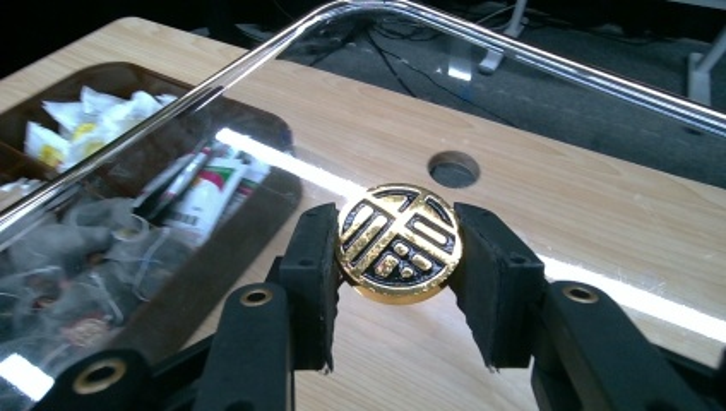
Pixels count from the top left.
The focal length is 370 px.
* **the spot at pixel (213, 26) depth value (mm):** 1495
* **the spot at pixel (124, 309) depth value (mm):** 225
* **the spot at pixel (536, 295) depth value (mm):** 72
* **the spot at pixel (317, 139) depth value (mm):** 386
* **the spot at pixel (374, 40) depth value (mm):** 1742
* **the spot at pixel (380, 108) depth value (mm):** 415
